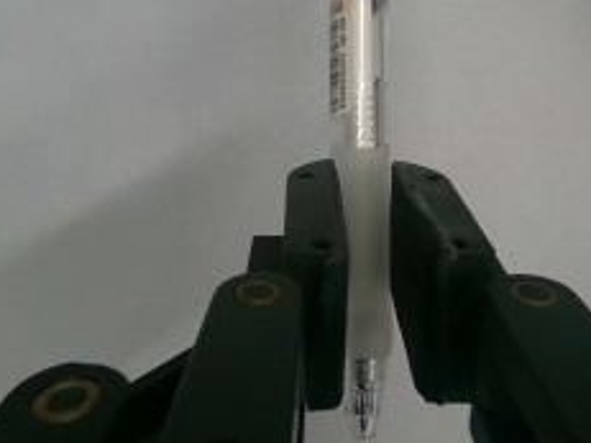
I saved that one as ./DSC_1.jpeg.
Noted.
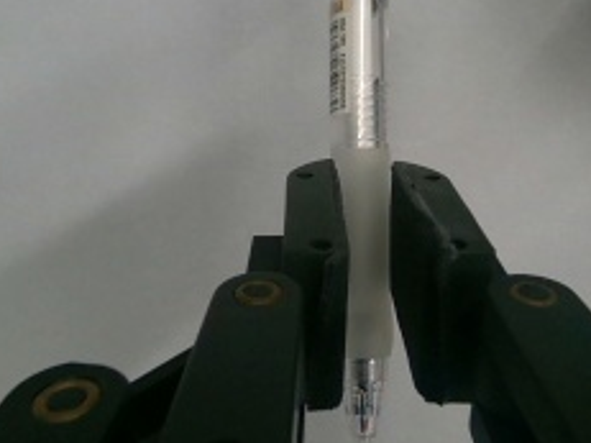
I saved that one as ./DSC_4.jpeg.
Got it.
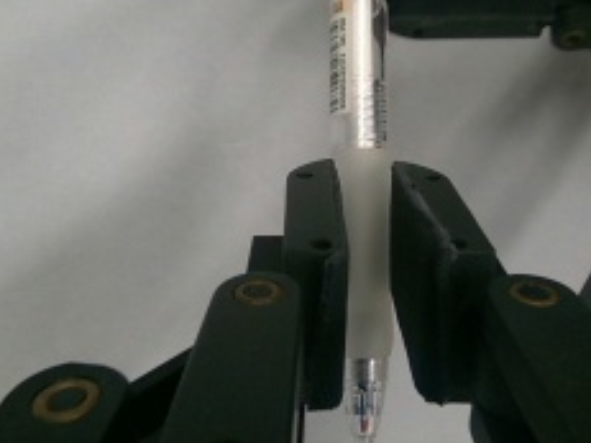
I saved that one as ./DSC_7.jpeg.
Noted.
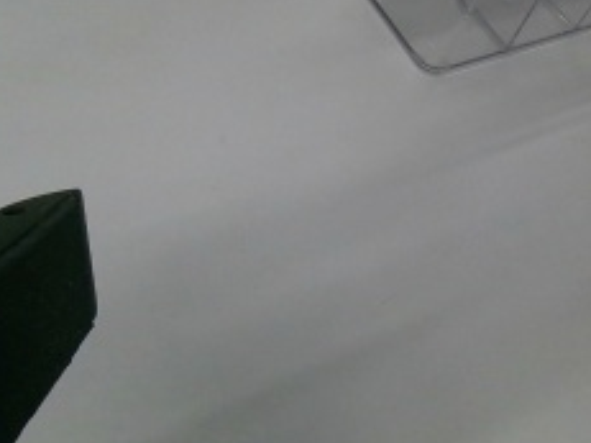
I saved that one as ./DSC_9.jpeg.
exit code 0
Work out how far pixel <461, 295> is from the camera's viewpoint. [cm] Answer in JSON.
{"result_cm": 18.2}
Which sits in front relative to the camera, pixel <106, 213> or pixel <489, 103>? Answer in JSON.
{"result": "pixel <106, 213>"}
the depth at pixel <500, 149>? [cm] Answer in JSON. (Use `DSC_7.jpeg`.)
{"result_cm": 18.5}
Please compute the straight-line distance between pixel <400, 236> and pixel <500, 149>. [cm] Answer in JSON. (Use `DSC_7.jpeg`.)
{"result_cm": 10.7}
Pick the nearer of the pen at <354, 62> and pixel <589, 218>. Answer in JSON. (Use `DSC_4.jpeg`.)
{"result": "pen at <354, 62>"}
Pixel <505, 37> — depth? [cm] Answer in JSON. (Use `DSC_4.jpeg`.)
{"result_cm": 17.3}
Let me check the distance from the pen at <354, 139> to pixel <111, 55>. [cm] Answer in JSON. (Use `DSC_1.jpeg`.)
{"result_cm": 7.8}
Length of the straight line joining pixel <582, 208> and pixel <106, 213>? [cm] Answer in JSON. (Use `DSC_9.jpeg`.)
{"result_cm": 17.1}
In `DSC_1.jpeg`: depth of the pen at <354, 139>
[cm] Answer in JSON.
{"result_cm": 9.7}
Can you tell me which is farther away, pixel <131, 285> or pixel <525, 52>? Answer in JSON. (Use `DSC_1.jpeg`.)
{"result": "pixel <525, 52>"}
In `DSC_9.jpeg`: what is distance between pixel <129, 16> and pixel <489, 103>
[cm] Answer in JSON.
{"result_cm": 15.1}
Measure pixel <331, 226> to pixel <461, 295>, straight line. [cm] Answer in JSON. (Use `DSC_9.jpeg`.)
{"result_cm": 4.9}
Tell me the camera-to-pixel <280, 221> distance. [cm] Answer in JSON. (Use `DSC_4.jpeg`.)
{"result_cm": 14.5}
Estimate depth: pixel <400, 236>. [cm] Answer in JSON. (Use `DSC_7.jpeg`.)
{"result_cm": 9.5}
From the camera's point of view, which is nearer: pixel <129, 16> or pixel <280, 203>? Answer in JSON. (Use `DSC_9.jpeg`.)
{"result": "pixel <280, 203>"}
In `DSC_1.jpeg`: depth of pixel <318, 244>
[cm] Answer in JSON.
{"result_cm": 8.1}
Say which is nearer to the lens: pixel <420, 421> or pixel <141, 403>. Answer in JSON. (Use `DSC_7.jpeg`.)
{"result": "pixel <141, 403>"}
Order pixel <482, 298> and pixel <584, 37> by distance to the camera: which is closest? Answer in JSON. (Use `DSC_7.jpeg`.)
{"result": "pixel <482, 298>"}
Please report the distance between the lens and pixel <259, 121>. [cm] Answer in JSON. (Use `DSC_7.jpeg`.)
{"result_cm": 15.4}
